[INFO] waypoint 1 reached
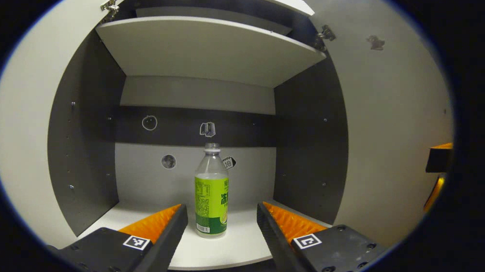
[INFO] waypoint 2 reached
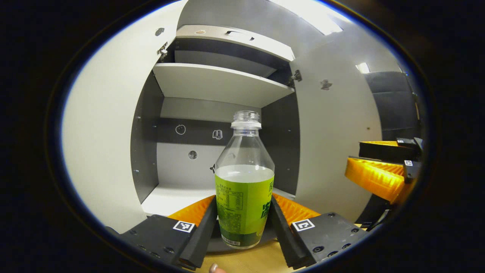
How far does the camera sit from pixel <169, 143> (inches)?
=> 17.7 inches.
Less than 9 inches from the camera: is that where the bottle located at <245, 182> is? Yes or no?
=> Yes.
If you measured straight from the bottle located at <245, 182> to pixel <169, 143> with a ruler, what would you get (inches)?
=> 18.6 inches.
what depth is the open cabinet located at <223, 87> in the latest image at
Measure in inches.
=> 16.2 inches.
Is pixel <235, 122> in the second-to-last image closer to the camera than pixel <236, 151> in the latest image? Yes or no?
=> No.
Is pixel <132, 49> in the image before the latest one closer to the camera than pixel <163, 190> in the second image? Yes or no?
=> Yes.
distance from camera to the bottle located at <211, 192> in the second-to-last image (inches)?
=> 9.3 inches.
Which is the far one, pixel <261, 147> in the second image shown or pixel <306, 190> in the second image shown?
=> Pixel <306, 190> in the second image shown.
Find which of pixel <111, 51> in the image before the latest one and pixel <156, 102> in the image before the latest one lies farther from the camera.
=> Pixel <156, 102> in the image before the latest one.
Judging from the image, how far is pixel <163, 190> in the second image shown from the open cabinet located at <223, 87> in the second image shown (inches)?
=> 19.9 inches.
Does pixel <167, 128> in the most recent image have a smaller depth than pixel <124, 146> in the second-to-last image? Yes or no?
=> No.
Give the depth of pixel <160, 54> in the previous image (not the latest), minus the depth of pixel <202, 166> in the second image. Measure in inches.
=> -8.8 inches.
